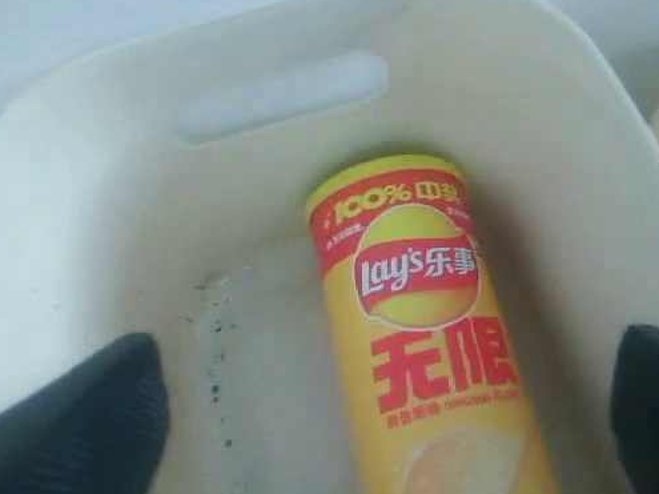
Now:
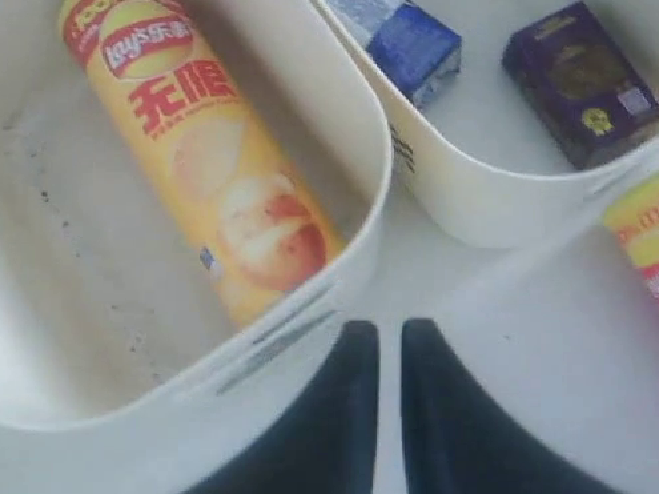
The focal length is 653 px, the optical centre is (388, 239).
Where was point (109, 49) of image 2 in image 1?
[367, 266]
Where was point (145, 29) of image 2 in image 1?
[422, 253]
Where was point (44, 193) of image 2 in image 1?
[215, 388]
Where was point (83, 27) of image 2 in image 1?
[341, 220]
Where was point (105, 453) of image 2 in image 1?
out of view
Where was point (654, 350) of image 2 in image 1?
out of view
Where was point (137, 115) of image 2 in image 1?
[377, 377]
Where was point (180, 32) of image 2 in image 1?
[464, 266]
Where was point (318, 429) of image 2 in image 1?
on the gripper
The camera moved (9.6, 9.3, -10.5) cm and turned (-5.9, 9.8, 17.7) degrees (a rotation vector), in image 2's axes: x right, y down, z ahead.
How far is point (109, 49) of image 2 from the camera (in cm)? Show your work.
Match in image 1: (367, 266)
Lens distortion: small
Without the rotation = (367, 266) rotated by (5.9, -9.8, -17.7) degrees = (254, 222)
Shift in y = 222 − 49 = 173 px
Pixels from centre = 222 − 239 = -17 px
Depth = (focal length × move down − pixels from centre × move ahead) / shift = (653 × 9.3 − (-17) × (-10.5)) / 173 = (6072.9 − 178.5) / 173 = 5894.4 / 173 = 34.1 cm
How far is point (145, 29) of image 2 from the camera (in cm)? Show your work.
Match in image 1: (422, 253)
Lens distortion: small
Without the rotation = (422, 253) rotated by (5.9, -9.8, -17.7) degrees = (304, 193)
Shift in y = 193 − 29 = 164 px
Pixels from centre = 193 − 239 = -46 px
Depth = (focal length × move down − pixels from centre × move ahead) / shift = (653 × 9.3 − (-46) × (-10.5)) / 164 = (6072.9 − 483) / 164 = 5589.9 / 164 = 34.1 cm
